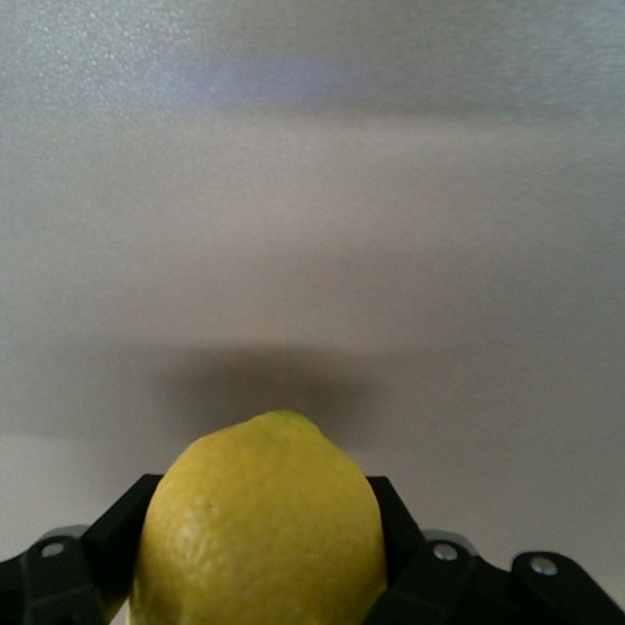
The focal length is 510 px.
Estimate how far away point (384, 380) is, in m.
0.16
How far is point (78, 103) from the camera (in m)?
0.13
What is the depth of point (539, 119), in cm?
12.4
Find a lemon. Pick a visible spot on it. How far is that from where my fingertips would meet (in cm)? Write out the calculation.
Where the fingertips would meet: pixel (265, 508), depth ~ 16.4 cm
Lemon: pixel (262, 530), depth ~ 10.4 cm
Ahead = object depth - fingertip depth = 10.4 - 16.4 = -6.0 cm
Right of the fingertips ~ 0.3 cm
Down from the fingertips ~ -1.9 cm
Distance = sqrt(ahead**2 + right**2 + down**2) = sqrt((-6.0)**2 + 0.3**2 + (-1.9)**2) = 6.3 cm
